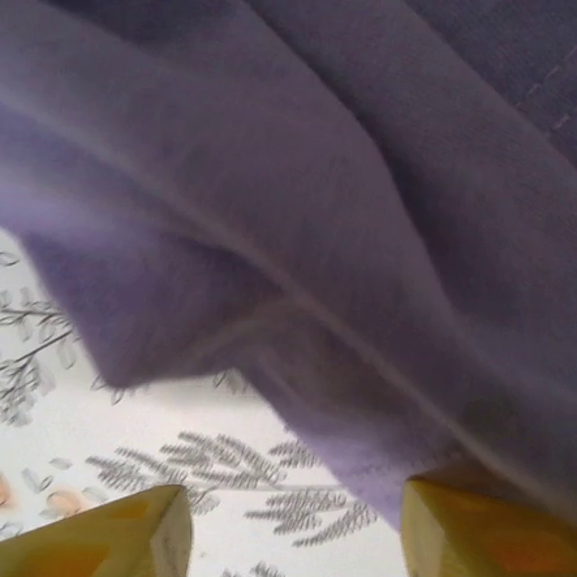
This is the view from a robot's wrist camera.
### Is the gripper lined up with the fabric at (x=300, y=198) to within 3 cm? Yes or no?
no

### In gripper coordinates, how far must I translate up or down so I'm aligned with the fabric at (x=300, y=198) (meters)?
up: 0.055 m

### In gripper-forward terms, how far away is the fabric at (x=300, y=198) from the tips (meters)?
0.007 m

